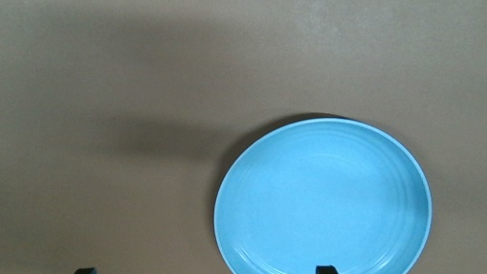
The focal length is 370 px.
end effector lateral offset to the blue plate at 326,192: Right: 10.2 cm
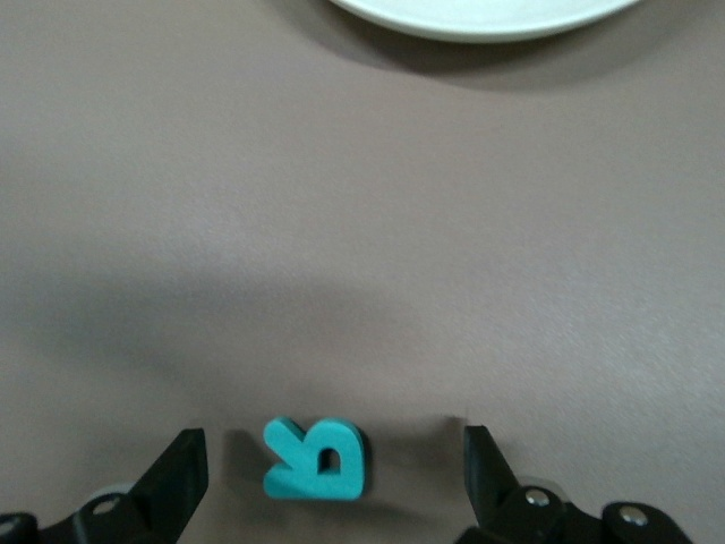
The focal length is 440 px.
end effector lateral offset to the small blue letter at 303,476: Left: 1.1 cm
